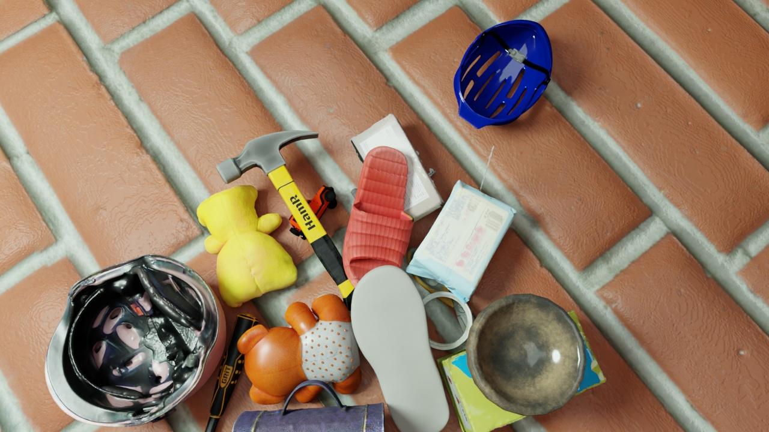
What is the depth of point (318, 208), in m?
0.907
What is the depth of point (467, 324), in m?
0.880
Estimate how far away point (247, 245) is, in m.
0.859
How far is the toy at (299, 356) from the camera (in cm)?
83.8
